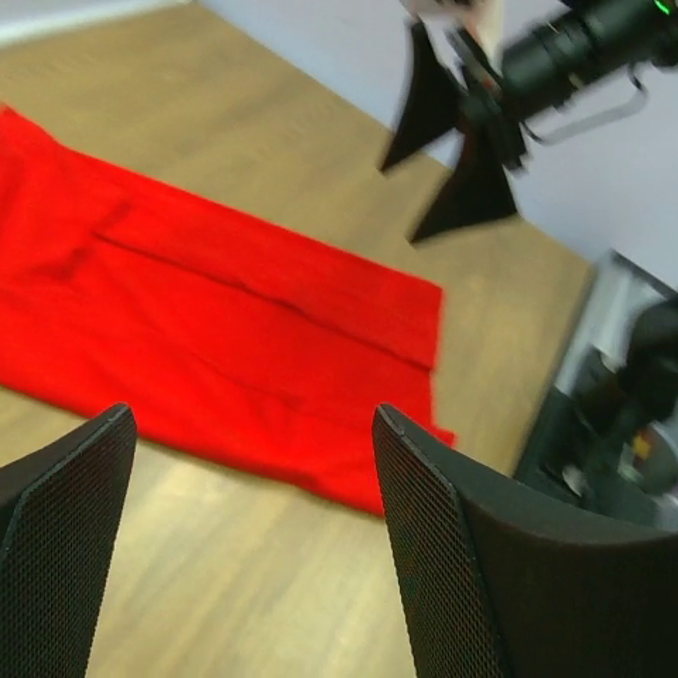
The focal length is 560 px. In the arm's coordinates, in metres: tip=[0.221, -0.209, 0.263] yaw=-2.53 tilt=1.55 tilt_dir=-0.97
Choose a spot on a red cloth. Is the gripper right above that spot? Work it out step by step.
Red cloth: pixel (33, 264)
Going straight down, the gripper lands at: (152, 621)
Gap right in the image ≈ -0.132 m
Gap up in the image ≈ 0.256 m
Image right, in the arm's axes = (cos(yaw), sin(yaw)) = (cos(-2.53), sin(-2.53)) = (-0.819, -0.574)
Image up, in the arm's axes = (-sin(yaw), cos(yaw)) = (0.574, -0.819)
Move = gap right × image right + gap up × image up = -0.132 × (-0.819, -0.574) + 0.256 × (0.574, -0.819) = (0.255, -0.134) m
New position = tip + move = (0.221, -0.209) + (0.255, -0.134) = (0.476, -0.343) m
Distance to move = √(0.255² + (-0.134)²) = 0.288 m
Lined up (within 0.02 m)? 0.288 ≥ 0.02, so no
